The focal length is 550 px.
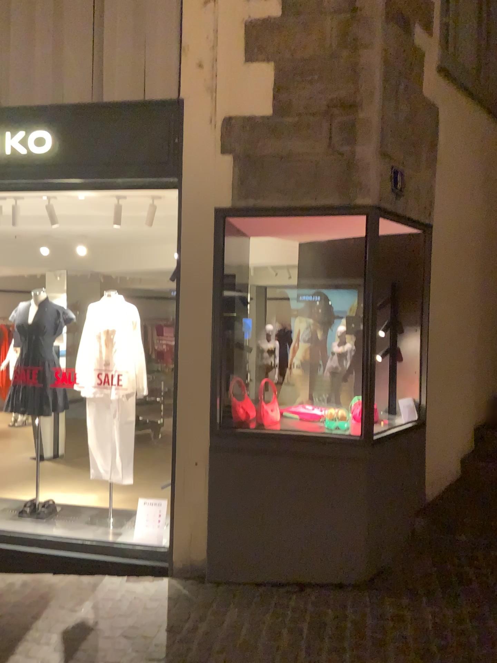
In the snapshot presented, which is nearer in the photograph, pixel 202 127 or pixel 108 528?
pixel 202 127

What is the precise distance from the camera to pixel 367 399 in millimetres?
3377

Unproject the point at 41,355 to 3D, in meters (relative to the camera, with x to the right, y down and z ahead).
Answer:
(-1.52, 0.23, 4.09)

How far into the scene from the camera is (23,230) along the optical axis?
4.33 metres

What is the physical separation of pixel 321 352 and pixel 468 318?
125 centimetres

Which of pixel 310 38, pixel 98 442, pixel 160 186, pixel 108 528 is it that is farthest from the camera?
pixel 98 442

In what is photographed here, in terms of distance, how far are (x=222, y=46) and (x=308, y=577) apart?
10.9ft

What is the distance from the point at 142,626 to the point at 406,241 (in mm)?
2986

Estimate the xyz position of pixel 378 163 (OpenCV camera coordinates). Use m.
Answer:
(0.79, -0.98, 3.35)

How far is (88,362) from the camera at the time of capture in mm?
4070

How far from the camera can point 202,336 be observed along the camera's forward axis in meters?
3.56

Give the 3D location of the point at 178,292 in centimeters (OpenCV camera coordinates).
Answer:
(-45, -21, 362)

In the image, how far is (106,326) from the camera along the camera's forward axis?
4.07m

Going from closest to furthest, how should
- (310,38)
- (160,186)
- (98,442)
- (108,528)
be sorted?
(310,38)
(160,186)
(108,528)
(98,442)

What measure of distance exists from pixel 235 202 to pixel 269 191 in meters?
0.22

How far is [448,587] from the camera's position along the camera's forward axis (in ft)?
10.2

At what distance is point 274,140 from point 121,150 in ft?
3.34

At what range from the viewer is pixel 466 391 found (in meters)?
4.65

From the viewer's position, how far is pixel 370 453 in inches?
135

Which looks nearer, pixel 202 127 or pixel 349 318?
pixel 202 127

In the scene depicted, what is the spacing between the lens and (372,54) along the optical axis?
3324 millimetres

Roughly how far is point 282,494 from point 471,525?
1.40 meters

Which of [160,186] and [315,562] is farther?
[160,186]
